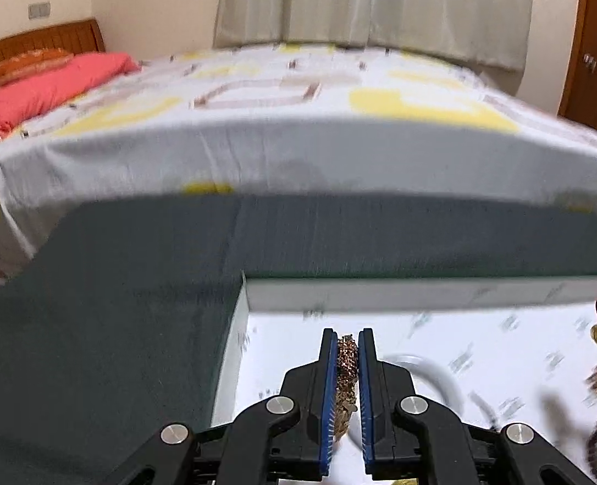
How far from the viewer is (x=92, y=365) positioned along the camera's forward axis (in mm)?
201

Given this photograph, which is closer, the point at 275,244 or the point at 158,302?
the point at 158,302

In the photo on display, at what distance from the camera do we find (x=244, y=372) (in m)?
0.200

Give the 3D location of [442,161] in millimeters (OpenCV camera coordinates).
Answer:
(185, -108, 406)

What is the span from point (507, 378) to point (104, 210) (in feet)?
1.609

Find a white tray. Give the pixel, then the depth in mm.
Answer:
(403, 293), 224 mm

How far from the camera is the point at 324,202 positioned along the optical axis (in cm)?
40.0

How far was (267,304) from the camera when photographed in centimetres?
23.6

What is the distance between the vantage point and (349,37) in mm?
1453

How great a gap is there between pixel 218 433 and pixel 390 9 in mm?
1831

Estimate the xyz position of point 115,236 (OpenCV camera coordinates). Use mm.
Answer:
(-213, -8, 351)

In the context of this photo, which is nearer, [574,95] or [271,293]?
[271,293]

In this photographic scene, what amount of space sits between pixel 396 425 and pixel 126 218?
1.341 feet

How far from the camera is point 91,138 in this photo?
45.5 cm

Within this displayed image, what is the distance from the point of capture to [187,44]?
5.284ft

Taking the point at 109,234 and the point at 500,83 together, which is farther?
the point at 500,83

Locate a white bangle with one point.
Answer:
(430, 368)

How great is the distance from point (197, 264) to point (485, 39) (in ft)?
6.024

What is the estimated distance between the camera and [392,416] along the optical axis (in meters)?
0.072

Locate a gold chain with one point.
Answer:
[346,385]
